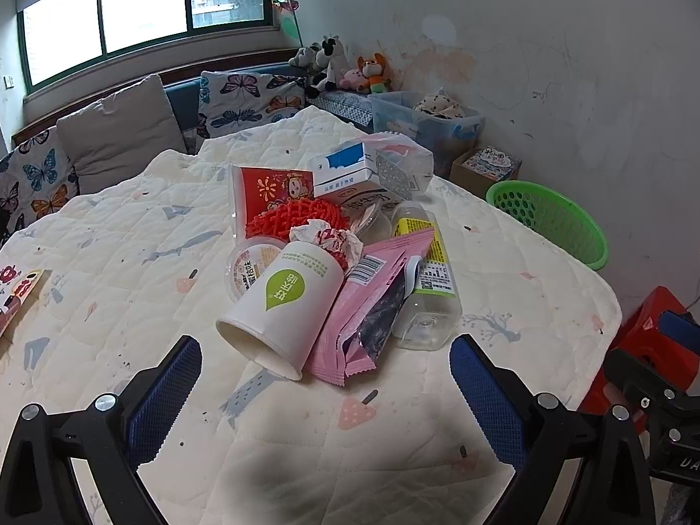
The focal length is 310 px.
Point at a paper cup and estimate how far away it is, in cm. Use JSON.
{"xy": [274, 325], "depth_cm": 17.5}
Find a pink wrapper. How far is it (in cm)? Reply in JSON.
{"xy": [383, 262], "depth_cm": 23.8}
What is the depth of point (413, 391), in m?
0.205
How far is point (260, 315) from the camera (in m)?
0.176
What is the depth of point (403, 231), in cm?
27.0
